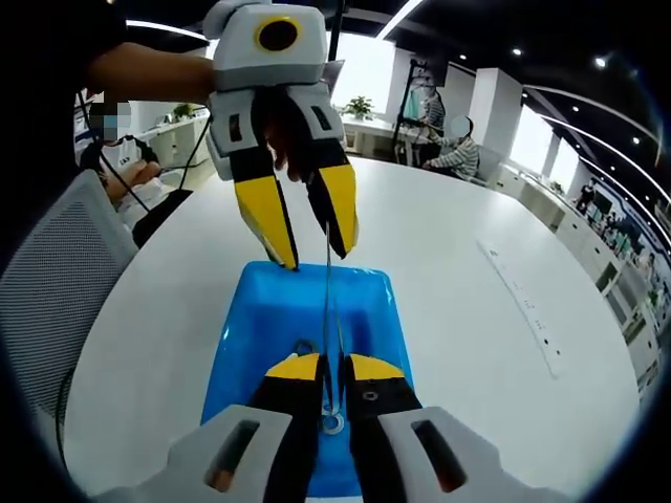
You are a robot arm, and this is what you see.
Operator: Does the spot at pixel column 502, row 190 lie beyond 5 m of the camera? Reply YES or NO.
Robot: NO.
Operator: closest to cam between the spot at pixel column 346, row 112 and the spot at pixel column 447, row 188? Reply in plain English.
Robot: The nearer one is the spot at pixel column 447, row 188.
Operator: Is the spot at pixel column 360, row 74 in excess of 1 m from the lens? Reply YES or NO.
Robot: YES.
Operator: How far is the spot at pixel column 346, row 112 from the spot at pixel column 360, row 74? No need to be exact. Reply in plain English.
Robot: I get 1.3 m.
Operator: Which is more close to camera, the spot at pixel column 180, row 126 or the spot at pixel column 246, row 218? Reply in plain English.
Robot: The nearer one is the spot at pixel column 246, row 218.
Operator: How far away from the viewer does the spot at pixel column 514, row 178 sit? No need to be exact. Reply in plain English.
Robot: The depth is 2.2 m.
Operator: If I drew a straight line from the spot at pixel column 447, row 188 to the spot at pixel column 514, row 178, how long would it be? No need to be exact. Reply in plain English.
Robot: About 2.7 m, straight-line.
